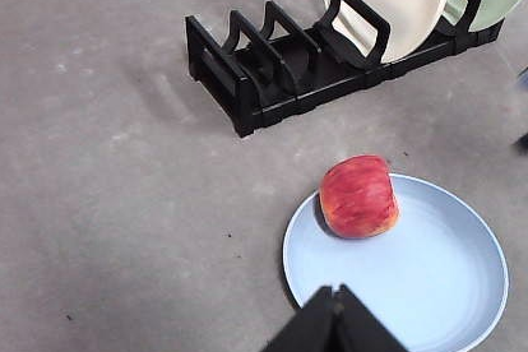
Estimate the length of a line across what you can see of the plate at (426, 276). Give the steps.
Real span ≈ 20.0 cm
Opposite edges: (294, 212), (504, 308)
Span in the image = sqrt((504 - 294)^2 + (308 - 212)^2) = 231 px
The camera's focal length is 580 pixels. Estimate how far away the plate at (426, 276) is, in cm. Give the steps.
Depth = focal length * real span / span in the image = 580 * 20.0 / 231 = 50.2 cm
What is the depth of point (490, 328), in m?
0.477
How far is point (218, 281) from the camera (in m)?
0.497
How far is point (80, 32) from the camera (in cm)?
69.3
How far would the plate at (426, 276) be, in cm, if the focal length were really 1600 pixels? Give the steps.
Depth = focal length * real span / span in the image = 1600 * 20.0 / 231 = 138.5 cm
